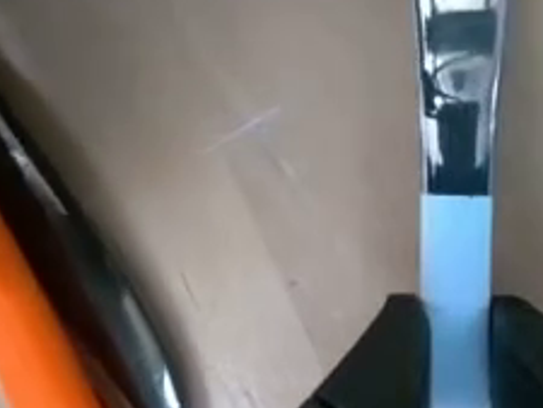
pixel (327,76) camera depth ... 0.09 m
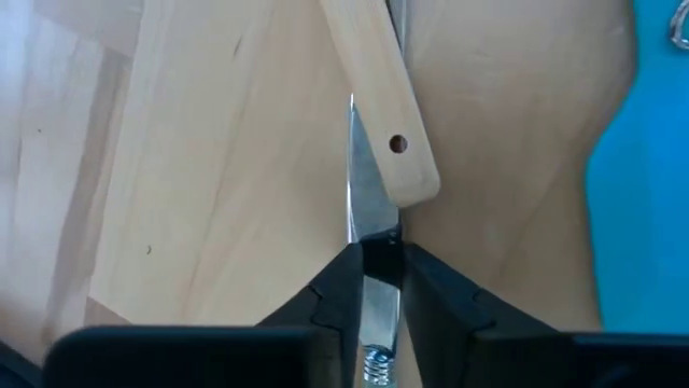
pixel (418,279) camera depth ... 0.08 m
